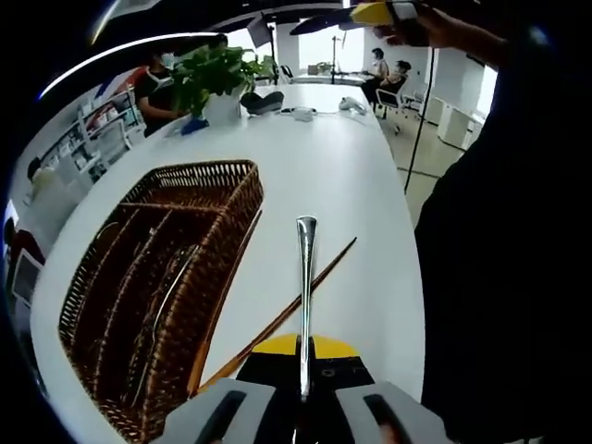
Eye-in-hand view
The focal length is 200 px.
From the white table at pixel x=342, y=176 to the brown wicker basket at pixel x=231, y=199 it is 18.7 centimetres.
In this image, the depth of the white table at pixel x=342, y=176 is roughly 30.2 centimetres.
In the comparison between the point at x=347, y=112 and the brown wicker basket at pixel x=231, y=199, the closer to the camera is the brown wicker basket at pixel x=231, y=199.
